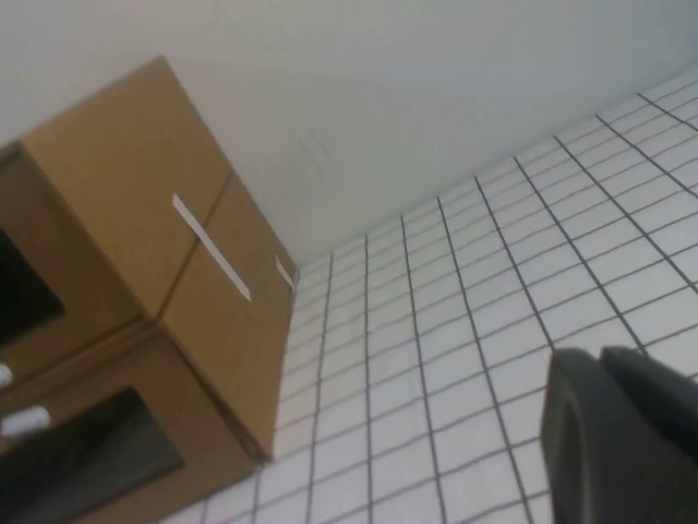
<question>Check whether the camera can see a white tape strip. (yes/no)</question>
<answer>Yes.</answer>
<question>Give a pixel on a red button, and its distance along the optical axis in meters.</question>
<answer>I can't answer that: there isn't a red button in the photo.</answer>
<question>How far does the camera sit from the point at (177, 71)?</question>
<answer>Approximately 0.725 m.</answer>
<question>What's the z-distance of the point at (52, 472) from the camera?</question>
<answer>Approximately 0.507 m.</answer>
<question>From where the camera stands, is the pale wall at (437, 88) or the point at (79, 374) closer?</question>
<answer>The point at (79, 374).</answer>
